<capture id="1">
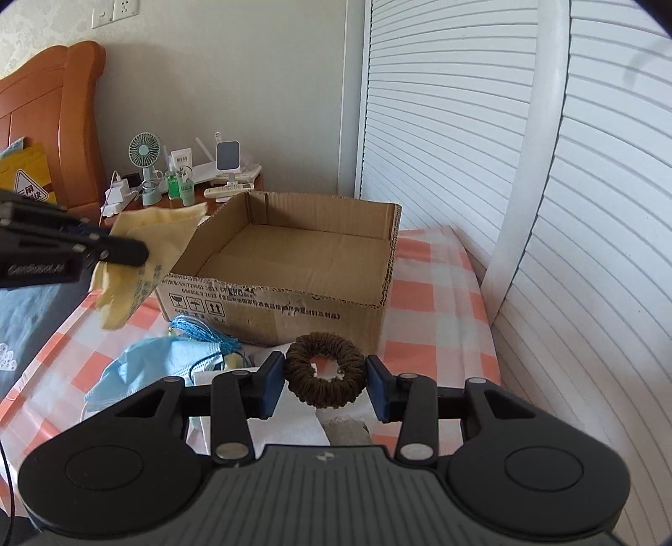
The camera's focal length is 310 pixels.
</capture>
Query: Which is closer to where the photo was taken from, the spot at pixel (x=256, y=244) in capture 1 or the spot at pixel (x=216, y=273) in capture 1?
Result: spot at pixel (x=216, y=273) in capture 1
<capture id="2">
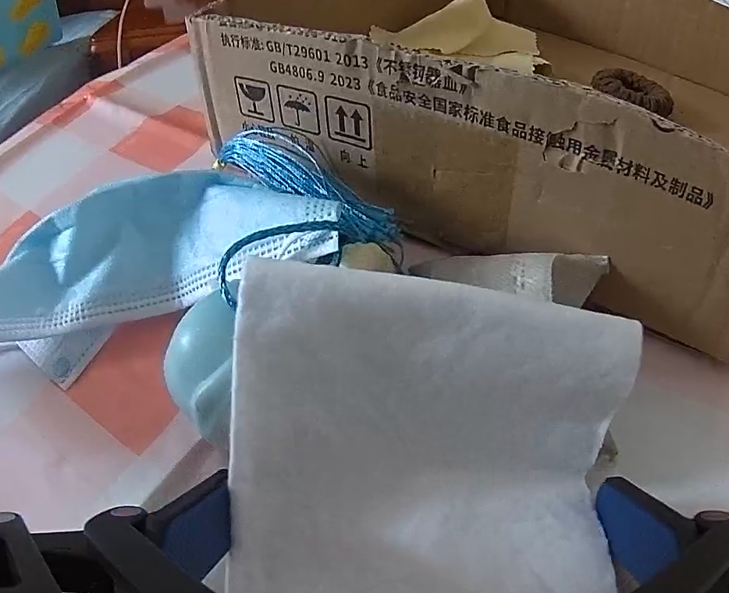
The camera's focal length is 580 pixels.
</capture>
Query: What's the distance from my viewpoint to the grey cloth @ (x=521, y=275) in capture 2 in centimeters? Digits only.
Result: 16.3
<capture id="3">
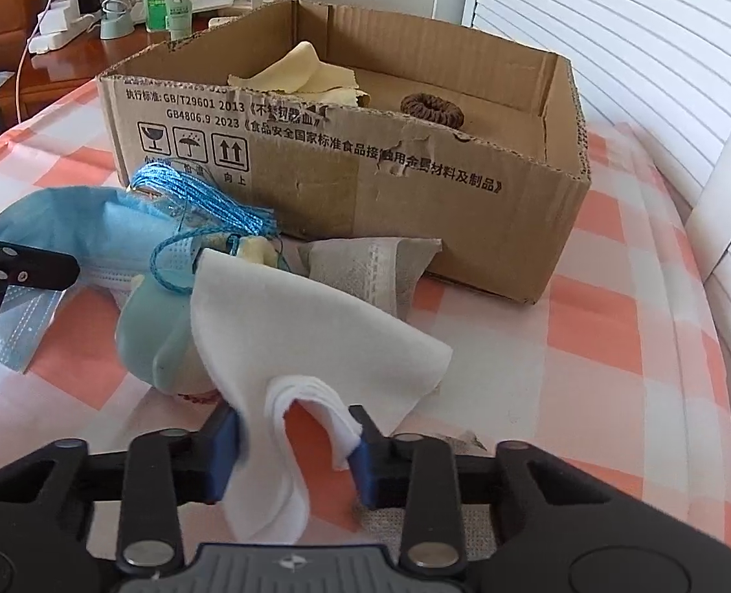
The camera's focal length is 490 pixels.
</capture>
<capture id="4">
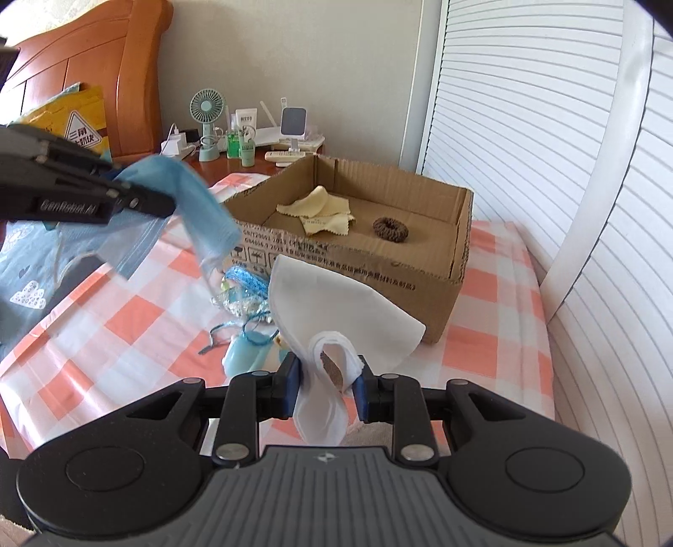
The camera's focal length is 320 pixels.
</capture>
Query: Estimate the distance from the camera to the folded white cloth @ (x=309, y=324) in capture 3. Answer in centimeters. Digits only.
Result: 14.0
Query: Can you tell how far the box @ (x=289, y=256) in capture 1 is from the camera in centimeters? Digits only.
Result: 43.4
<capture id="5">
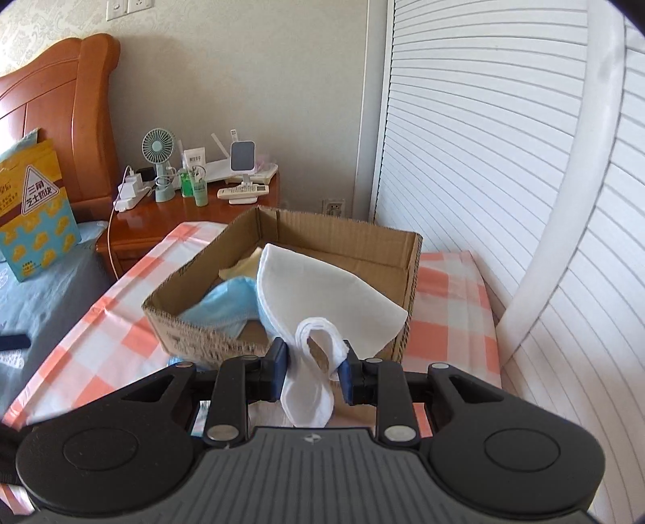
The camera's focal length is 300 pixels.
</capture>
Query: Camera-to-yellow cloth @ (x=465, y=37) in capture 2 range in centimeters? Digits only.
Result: 31.3
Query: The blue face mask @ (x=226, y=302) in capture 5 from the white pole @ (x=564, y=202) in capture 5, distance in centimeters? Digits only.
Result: 37.9
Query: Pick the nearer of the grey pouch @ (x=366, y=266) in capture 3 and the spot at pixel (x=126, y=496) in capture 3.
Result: spot at pixel (x=126, y=496) in capture 3
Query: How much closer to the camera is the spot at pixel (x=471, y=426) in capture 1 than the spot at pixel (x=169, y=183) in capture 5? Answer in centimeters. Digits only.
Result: 68.6
